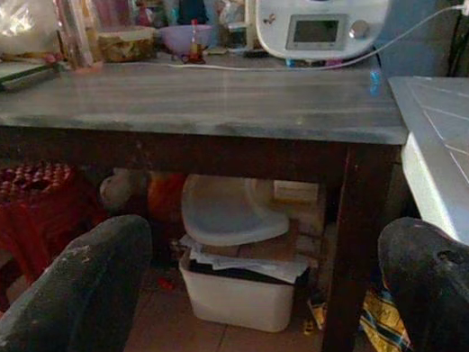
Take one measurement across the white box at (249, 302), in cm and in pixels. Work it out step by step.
Actual span: about 29.4 cm
Edge pixels: (185, 282), (290, 316)
Apparent span = sqrt((290 - 185)^2 + (316 - 282)^2) = 110 px
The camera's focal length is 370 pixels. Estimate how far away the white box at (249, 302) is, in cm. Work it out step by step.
Depth = focal length * actual span / apparent span = 370 * 29.4 / 110 = 98.9 cm
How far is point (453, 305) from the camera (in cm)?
6.8
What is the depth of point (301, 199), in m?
1.013
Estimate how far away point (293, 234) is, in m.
0.955
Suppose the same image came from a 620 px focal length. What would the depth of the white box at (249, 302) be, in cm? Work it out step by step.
Depth = focal length * actual span / apparent span = 620 * 29.4 / 110 = 165.7 cm
